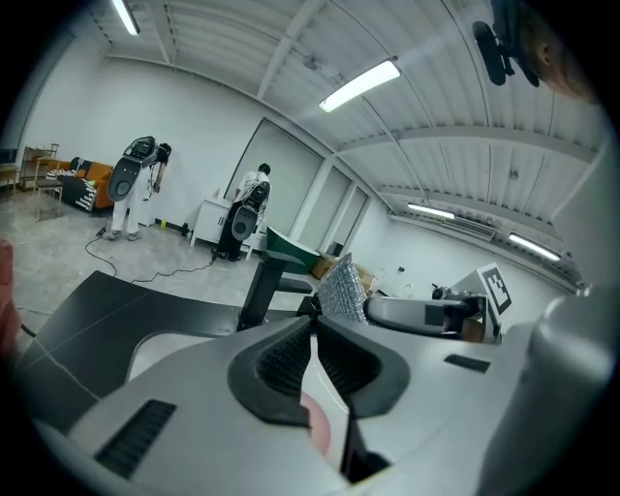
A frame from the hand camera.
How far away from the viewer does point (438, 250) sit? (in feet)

10.7 feet

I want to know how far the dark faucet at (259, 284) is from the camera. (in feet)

0.9 feet

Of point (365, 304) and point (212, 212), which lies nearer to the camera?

point (365, 304)

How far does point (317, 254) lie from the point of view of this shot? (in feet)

9.5 feet

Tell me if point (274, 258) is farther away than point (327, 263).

no

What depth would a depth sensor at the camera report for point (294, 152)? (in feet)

8.8 feet

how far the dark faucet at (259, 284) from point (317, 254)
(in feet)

8.7 feet

